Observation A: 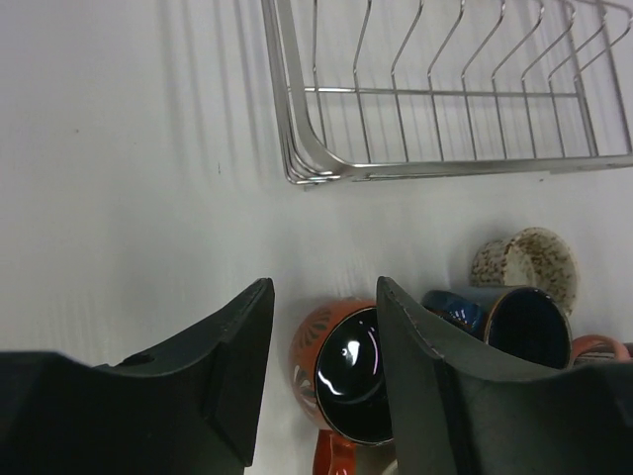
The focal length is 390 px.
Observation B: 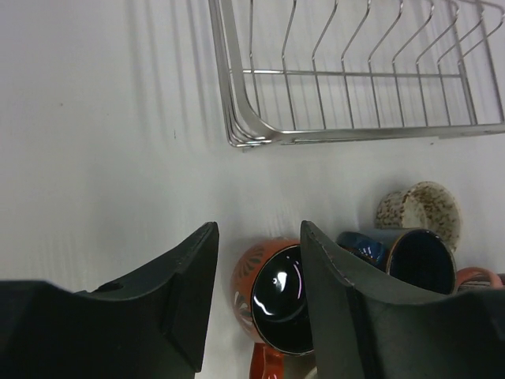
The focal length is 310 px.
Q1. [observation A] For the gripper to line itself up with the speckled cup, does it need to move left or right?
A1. Right.

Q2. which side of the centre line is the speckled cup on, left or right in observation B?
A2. Right.

